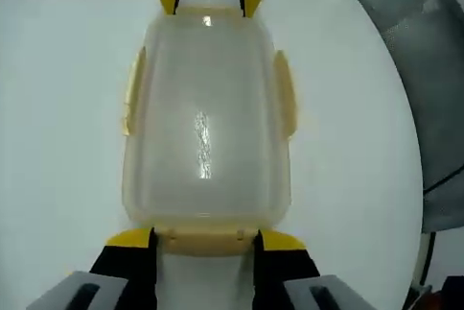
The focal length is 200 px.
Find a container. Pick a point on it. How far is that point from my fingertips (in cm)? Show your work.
Where the fingertips would meet: at (203, 214), depth ≈ 12.4 cm
Container: at (211, 102), depth ≈ 14.0 cm
Forward = object depth − fingertip depth = 14.0 − 12.4 = 1.6 cm
Right of the fingertips ≈ 0.6 cm
Down from the fingertips ≈ -7.4 cm
Distance = √(forward² + right² + down²) = √(1.6² + 0.6² + (-7.4)²) = 7.6 cm
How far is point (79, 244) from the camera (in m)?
0.12
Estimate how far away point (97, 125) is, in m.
0.14
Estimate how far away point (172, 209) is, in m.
0.12
